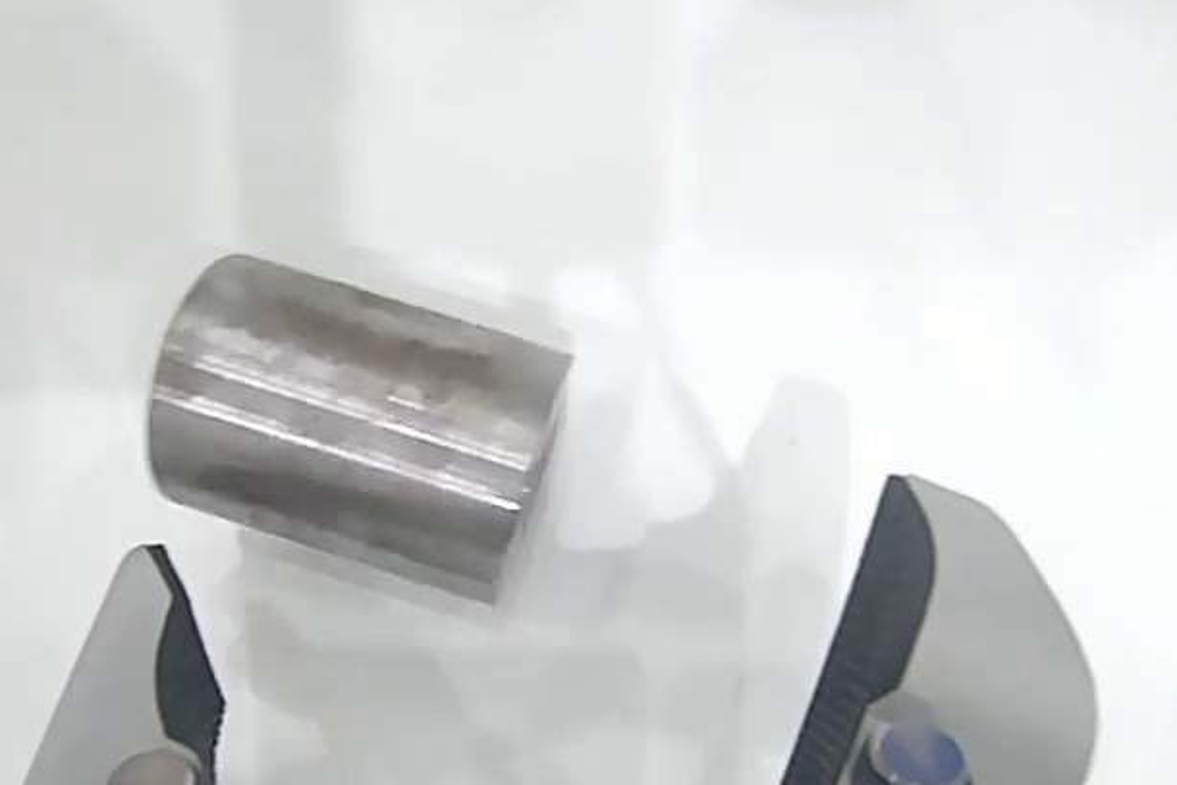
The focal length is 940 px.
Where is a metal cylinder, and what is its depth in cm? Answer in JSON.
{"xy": [315, 409], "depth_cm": 12.1}
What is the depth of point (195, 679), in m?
0.10
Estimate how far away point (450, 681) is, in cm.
16.3
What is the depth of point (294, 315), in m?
0.12
